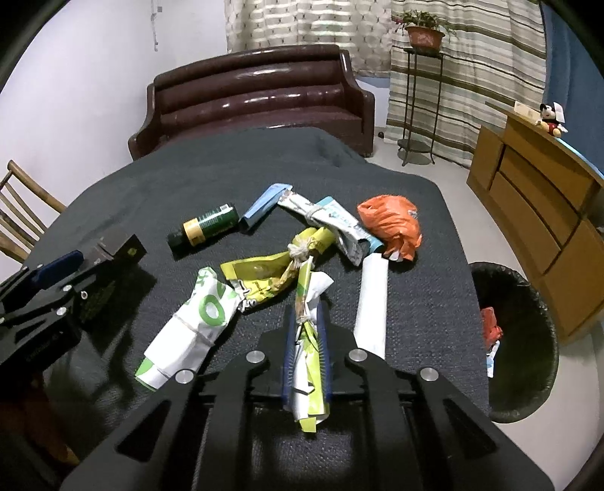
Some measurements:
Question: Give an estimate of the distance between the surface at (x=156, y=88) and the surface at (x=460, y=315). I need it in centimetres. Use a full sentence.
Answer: The estimated distance from the surface at (x=460, y=315) to the surface at (x=156, y=88) is 235.8 centimetres.

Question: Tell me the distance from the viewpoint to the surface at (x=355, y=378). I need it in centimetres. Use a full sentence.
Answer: The estimated depth of the surface at (x=355, y=378) from the camera is 7.0 centimetres.

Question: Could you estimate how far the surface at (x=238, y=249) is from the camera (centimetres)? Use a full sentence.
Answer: The distance from the camera to the surface at (x=238, y=249) is 19.0 centimetres.

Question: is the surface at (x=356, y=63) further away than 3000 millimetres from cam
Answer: nope

